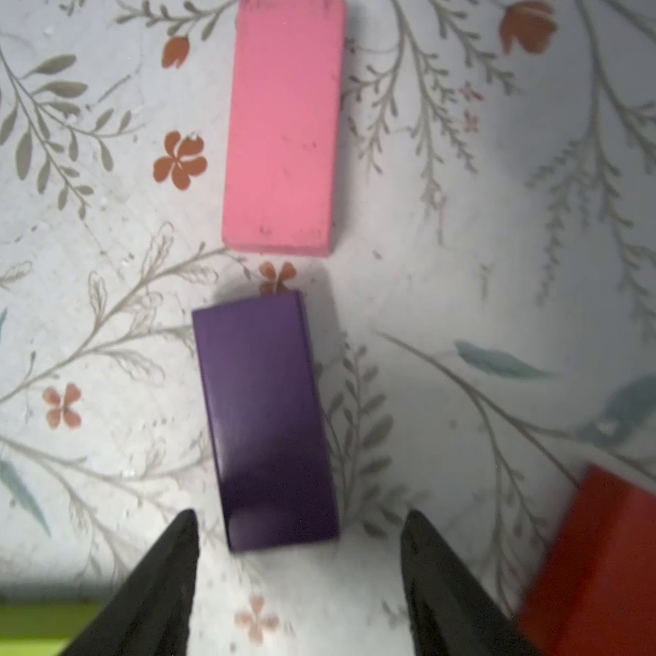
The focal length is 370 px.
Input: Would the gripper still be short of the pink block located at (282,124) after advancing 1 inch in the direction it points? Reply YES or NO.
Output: YES
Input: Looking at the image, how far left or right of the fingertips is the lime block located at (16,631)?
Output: left: 8.0 centimetres
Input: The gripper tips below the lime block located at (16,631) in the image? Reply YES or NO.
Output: NO
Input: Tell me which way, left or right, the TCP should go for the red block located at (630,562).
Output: right
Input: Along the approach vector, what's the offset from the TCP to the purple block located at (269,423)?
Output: approximately 0.8 centimetres
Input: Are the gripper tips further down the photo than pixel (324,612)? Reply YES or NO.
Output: NO
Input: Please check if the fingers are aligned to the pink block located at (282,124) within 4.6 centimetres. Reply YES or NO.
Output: NO
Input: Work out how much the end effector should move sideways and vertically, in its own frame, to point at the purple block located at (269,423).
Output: left: 0.9 centimetres, up: 2.6 centimetres
